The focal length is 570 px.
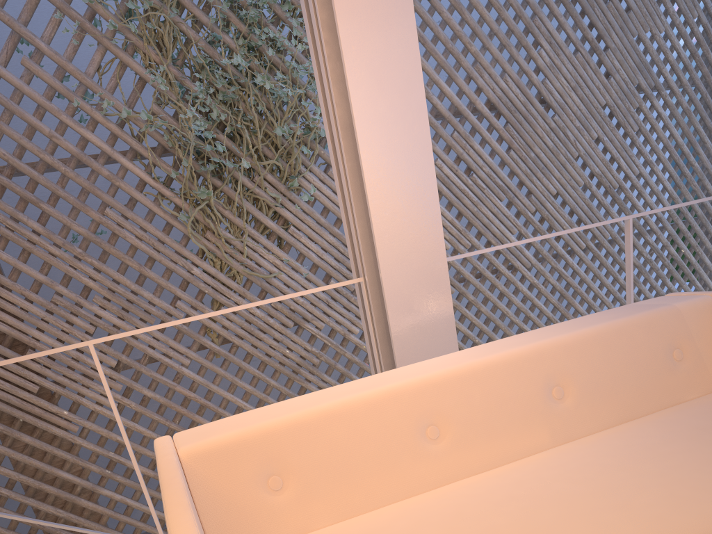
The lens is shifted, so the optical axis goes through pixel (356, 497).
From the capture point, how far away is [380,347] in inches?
49.7

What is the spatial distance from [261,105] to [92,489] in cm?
175

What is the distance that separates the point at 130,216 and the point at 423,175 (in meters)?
1.63

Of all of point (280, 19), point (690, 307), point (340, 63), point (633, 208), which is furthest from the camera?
point (633, 208)

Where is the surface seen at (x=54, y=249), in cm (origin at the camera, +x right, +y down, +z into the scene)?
(-115, -95, 218)

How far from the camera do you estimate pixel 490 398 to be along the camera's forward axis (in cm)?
86

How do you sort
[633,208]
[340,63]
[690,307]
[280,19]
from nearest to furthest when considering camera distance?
[690,307], [340,63], [280,19], [633,208]

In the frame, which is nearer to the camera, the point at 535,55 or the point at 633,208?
the point at 535,55

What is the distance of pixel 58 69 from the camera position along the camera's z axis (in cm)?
210

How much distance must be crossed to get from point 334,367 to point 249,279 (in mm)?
561

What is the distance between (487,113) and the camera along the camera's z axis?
2839 millimetres

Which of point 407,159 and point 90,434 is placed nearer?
point 407,159

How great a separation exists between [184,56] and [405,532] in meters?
2.49

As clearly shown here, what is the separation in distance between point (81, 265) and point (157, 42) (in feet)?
2.98

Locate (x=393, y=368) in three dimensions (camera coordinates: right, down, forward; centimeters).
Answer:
(9, -29, 129)

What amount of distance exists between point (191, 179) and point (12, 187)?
65 centimetres

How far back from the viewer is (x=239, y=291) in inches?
99.6

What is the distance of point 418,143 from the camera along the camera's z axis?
1.09 m

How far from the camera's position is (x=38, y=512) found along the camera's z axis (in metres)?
2.46

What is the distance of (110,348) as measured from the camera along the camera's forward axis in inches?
92.9

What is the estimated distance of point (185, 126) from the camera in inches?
95.0

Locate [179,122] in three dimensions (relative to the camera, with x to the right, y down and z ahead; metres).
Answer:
(-0.69, -1.46, 2.23)

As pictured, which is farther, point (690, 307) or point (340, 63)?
point (340, 63)
